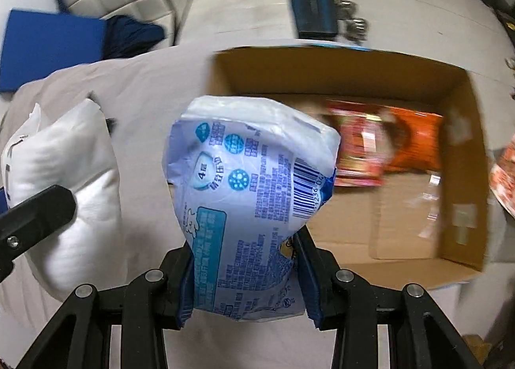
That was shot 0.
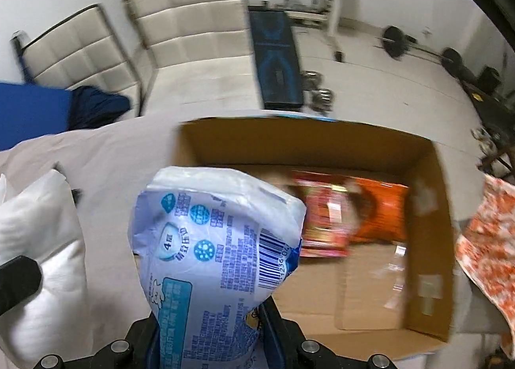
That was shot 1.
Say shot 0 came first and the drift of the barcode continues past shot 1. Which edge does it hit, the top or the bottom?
the bottom
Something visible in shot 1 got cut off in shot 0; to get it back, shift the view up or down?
up
